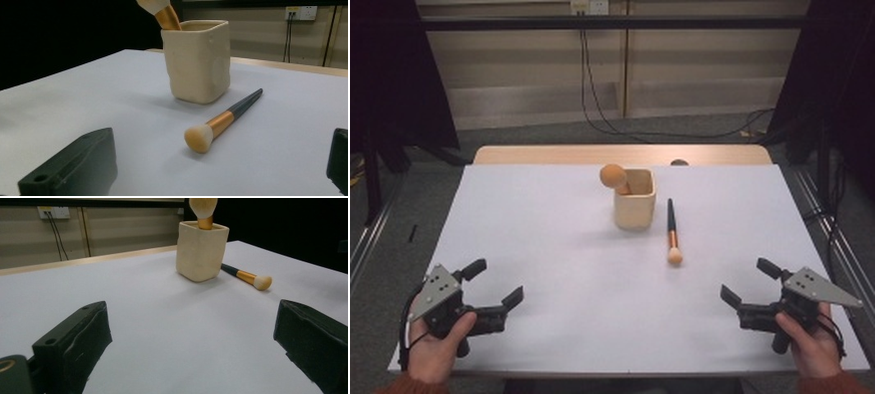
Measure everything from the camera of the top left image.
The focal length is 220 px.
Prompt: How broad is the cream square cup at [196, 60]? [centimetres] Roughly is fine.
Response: 10

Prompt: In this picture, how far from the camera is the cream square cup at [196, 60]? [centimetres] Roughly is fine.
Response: 29

